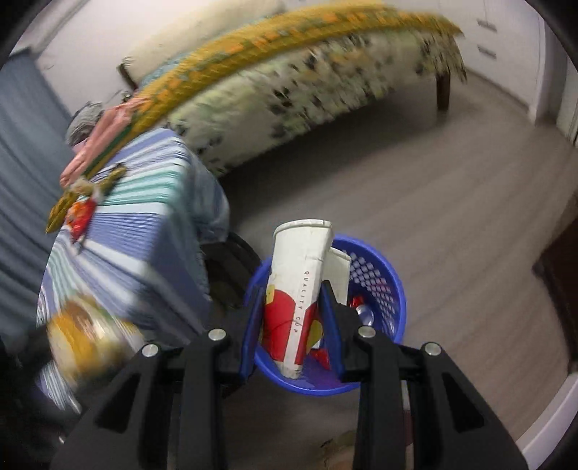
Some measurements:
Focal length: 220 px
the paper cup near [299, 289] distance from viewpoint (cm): 10.9
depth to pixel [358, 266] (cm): 40.4
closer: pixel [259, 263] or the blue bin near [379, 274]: blue bin near [379, 274]
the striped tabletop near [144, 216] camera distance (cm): 21.3
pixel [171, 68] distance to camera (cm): 126.0
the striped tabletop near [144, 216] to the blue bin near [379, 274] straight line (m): 0.354
